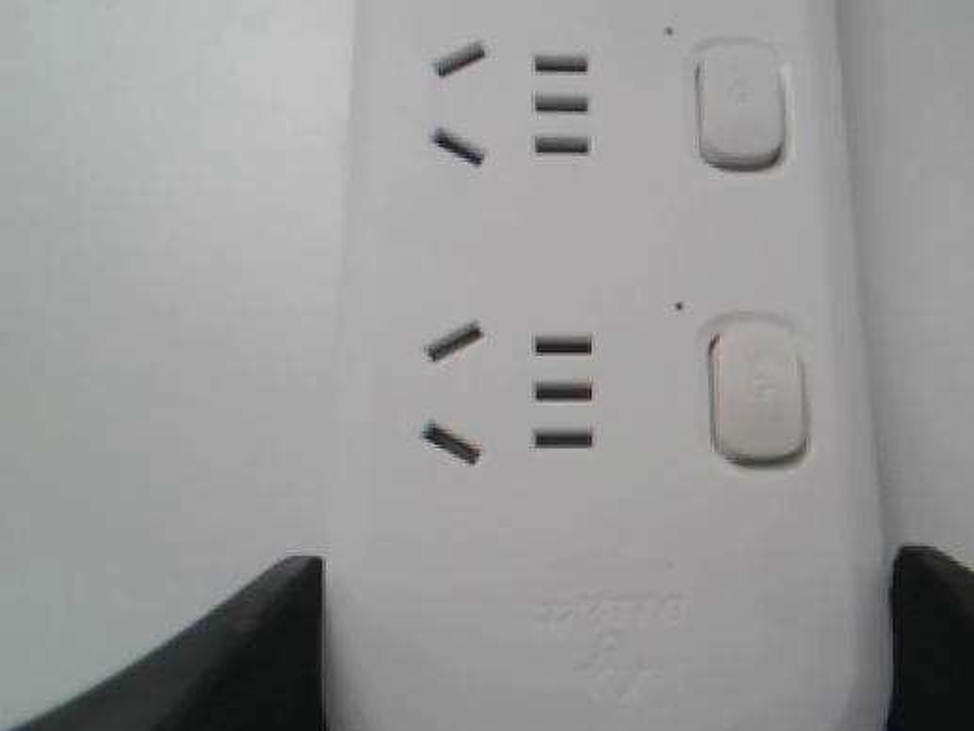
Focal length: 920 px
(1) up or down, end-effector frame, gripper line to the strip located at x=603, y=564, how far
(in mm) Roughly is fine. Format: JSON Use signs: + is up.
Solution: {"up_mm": 20}
